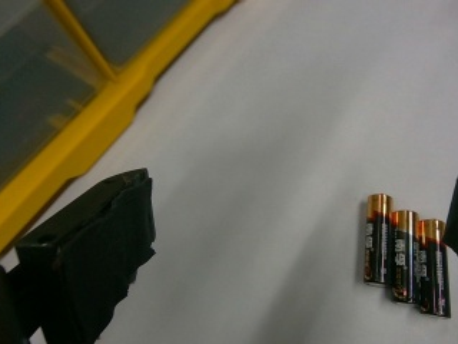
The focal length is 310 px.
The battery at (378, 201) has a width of 12 millimetres.
